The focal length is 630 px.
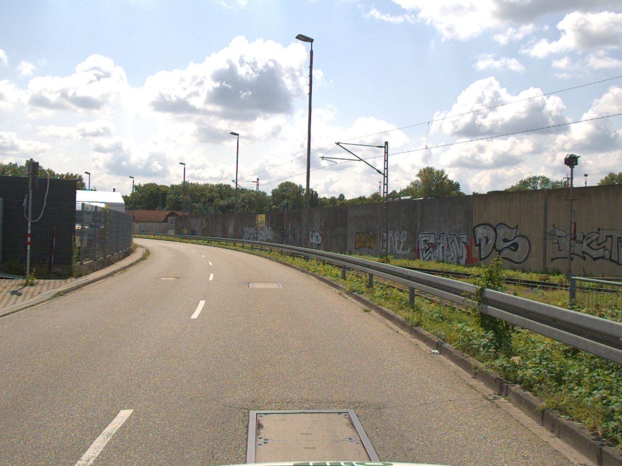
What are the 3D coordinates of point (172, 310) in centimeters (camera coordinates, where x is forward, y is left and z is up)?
(1278, 282, -150)

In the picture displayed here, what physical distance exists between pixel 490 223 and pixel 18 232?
24.6 metres

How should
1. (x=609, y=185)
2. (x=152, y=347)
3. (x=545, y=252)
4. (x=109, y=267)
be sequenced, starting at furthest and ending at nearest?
(x=545, y=252) → (x=609, y=185) → (x=109, y=267) → (x=152, y=347)

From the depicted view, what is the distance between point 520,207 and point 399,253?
12.9 metres

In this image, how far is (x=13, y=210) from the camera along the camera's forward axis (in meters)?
19.4

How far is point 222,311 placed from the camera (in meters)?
12.5

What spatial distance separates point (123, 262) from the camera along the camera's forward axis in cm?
2978

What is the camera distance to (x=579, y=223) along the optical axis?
29.0m

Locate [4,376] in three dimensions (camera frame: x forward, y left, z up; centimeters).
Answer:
(663, 324, -145)

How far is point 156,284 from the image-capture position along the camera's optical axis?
18.9 m

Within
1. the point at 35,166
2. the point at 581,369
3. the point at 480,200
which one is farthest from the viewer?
the point at 480,200

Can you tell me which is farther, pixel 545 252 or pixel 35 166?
pixel 545 252

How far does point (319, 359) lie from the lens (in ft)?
25.4

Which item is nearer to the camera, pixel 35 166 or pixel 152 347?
pixel 152 347

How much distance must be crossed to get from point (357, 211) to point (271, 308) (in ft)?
128

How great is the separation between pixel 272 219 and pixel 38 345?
66.6 m

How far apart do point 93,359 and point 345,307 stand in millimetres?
6411

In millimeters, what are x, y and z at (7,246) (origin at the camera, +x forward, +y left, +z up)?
(19422, 9396, -383)

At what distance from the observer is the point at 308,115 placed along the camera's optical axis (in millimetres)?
29235

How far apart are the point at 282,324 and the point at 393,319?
1.98 metres

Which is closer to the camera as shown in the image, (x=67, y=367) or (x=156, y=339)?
(x=67, y=367)

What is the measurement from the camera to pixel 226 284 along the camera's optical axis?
735 inches

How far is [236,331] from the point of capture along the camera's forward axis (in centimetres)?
994
